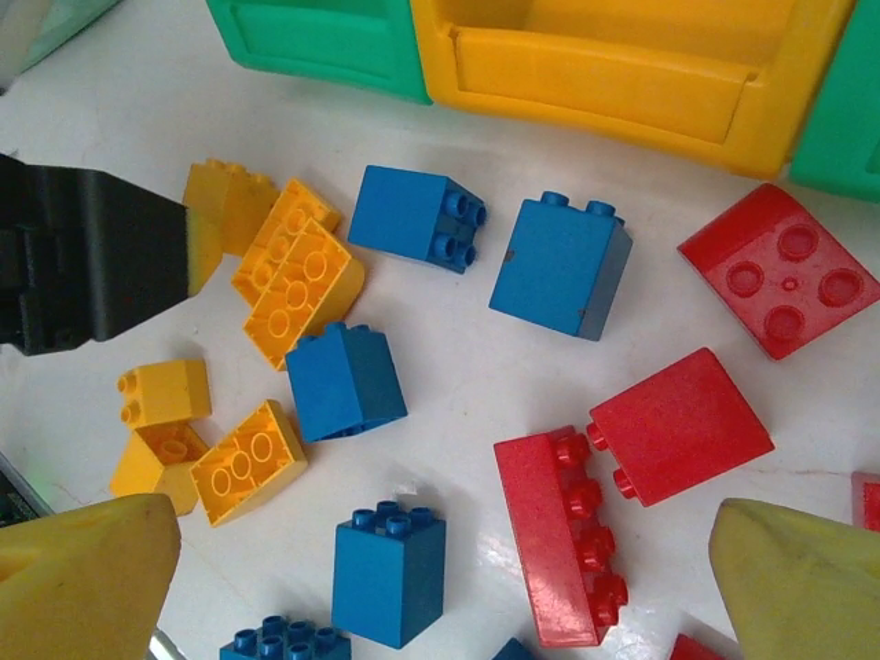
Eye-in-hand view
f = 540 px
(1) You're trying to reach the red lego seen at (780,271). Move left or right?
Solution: Right.
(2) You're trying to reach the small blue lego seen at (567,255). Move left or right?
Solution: Right.
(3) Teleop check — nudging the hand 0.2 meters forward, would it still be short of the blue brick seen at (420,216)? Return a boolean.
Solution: false
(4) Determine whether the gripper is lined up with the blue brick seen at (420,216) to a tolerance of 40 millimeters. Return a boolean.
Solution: true
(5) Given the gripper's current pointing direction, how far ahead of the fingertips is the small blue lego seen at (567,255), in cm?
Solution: Around 9.4 centimeters forward.
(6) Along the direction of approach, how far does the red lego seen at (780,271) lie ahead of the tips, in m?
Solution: Roughly 0.076 meters.
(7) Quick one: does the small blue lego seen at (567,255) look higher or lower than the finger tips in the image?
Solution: The small blue lego seen at (567,255) is higher in the image.
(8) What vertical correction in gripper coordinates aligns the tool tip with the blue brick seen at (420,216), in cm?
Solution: Move 2.0 centimeters up.
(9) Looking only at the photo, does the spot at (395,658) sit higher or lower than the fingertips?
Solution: The spot at (395,658) is lower in the photo.
